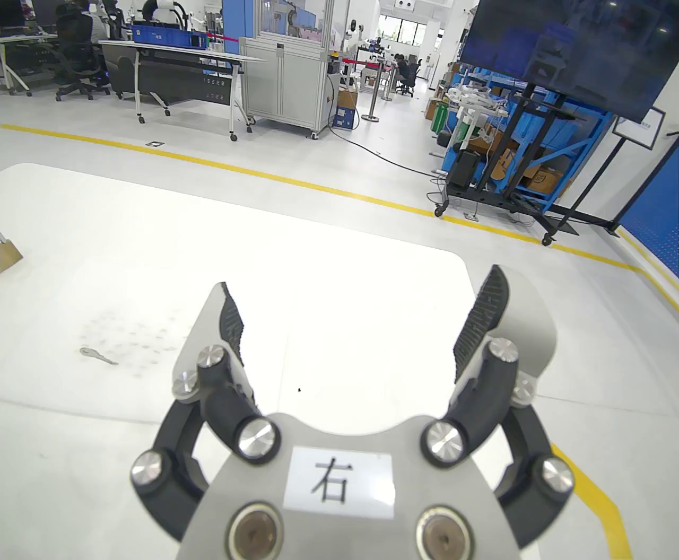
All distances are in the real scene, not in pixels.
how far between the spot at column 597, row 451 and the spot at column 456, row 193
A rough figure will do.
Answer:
~1.9 m
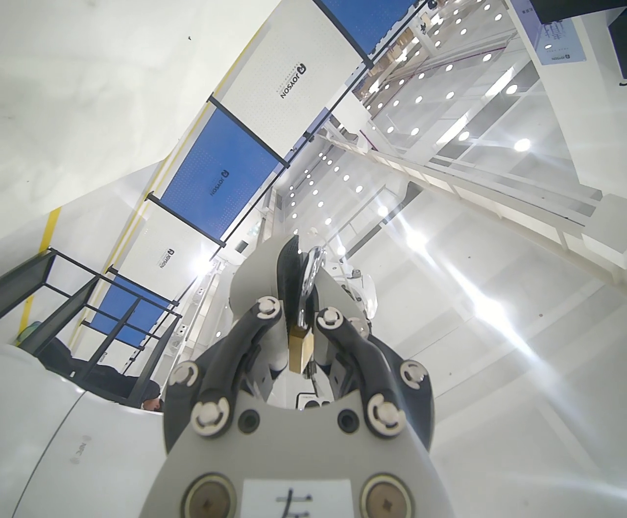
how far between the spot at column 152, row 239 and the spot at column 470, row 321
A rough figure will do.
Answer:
~8.5 m
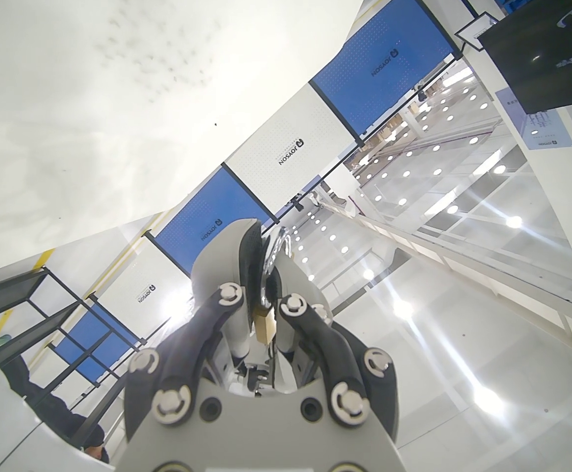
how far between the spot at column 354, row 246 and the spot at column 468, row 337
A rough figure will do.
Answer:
~4.5 m
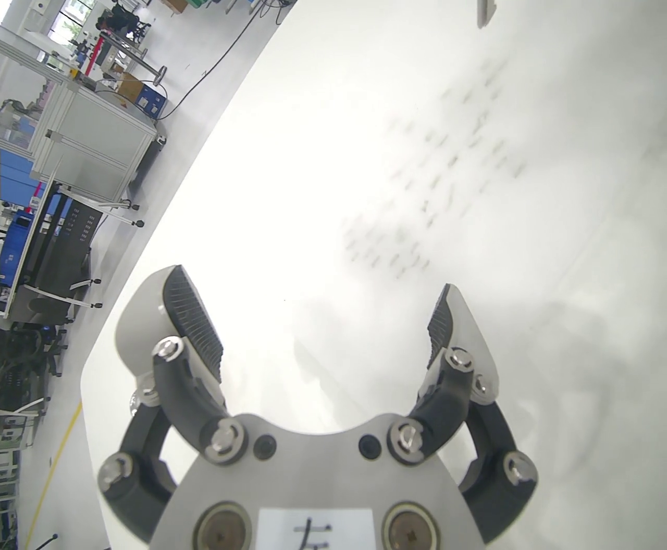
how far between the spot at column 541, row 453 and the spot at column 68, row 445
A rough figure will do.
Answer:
~4.0 m
